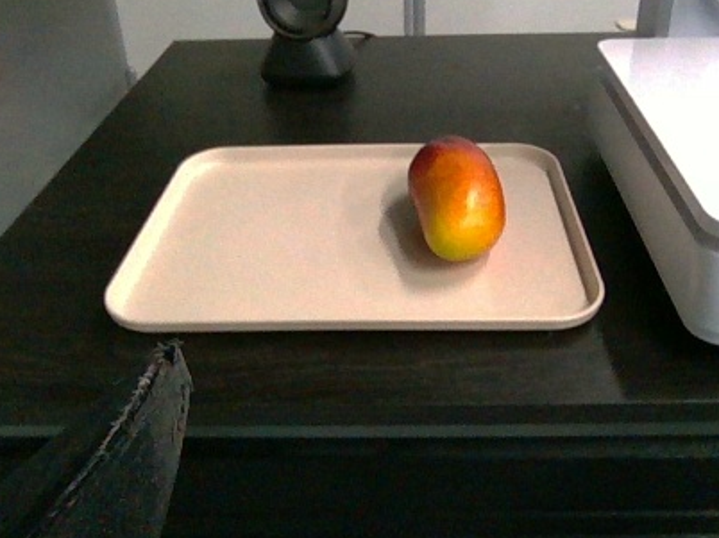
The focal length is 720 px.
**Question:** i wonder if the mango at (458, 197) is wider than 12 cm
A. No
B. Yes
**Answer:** A. No

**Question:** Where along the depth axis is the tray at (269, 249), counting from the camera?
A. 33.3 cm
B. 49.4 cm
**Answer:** B. 49.4 cm

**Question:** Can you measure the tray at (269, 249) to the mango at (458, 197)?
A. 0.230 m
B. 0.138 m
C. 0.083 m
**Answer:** B. 0.138 m

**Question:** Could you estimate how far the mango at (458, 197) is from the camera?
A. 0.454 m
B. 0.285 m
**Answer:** A. 0.454 m

